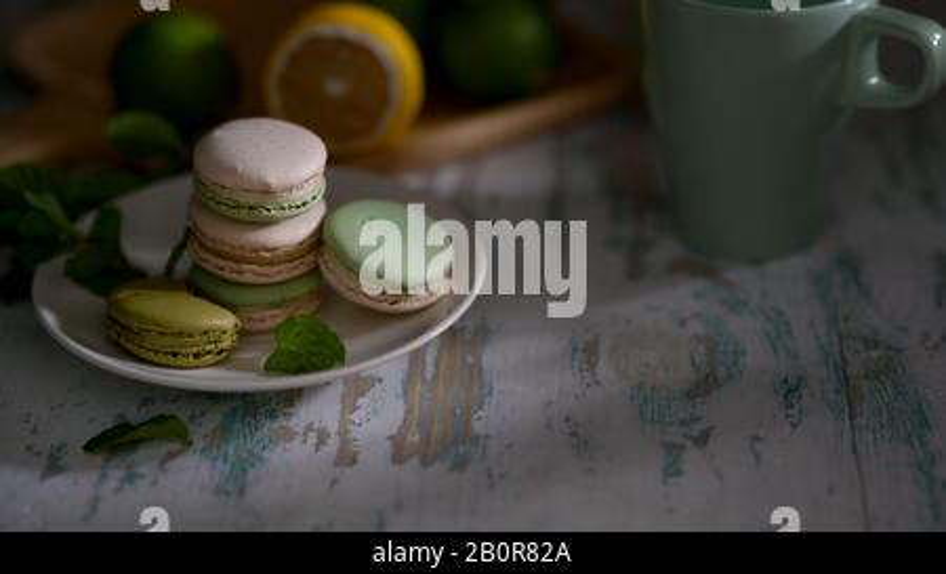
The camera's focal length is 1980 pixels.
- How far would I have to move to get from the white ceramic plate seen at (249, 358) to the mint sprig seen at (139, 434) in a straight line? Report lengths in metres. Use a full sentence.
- The vector from the white ceramic plate seen at (249, 358) to the mint sprig seen at (139, 434) has a length of 0.049 metres.
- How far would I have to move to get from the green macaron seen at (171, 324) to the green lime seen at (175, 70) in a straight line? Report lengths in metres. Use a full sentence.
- The vector from the green macaron seen at (171, 324) to the green lime seen at (175, 70) has a length of 0.182 metres.
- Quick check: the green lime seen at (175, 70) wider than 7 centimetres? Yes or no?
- No
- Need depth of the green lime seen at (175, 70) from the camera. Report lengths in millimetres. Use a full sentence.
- The camera sees the green lime seen at (175, 70) at a depth of 829 millimetres.
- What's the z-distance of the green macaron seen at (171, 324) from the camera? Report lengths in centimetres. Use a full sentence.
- From the lens, the green macaron seen at (171, 324) is about 68.1 centimetres away.
